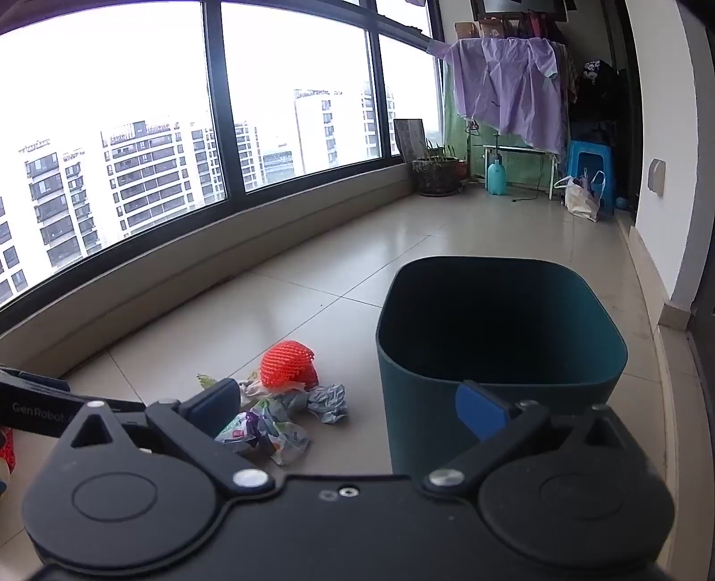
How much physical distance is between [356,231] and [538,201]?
1201 mm

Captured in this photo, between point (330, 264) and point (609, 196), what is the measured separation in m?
1.616

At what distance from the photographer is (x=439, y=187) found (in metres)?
1.888

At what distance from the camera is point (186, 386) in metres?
0.639

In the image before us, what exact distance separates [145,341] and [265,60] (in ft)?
3.778

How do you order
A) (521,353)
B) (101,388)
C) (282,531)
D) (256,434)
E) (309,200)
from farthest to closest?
1. (309,200)
2. (101,388)
3. (256,434)
4. (521,353)
5. (282,531)

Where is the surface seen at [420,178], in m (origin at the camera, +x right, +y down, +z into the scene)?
(0.384, -0.784, 1.915)

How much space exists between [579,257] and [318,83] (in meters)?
1.362

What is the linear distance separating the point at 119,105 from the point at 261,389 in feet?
3.190

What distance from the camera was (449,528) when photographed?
4.3 centimetres

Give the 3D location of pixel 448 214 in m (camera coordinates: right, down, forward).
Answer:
(0.451, -0.453, 1.563)

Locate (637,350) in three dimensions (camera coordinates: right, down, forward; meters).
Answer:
(0.663, 0.106, 0.571)

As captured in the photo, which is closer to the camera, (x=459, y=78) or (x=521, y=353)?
(x=521, y=353)

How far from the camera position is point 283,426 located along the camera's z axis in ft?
1.592

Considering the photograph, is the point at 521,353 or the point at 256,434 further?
the point at 256,434

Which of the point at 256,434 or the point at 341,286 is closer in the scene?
the point at 256,434

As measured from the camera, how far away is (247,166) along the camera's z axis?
3.764 feet

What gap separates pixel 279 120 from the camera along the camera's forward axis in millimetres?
1205

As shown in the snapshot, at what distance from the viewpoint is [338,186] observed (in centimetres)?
147.5

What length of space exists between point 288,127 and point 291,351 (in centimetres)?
111.6

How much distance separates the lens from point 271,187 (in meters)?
1.226

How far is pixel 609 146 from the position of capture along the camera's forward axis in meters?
1.332

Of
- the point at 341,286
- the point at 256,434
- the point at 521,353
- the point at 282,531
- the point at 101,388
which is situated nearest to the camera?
the point at 282,531
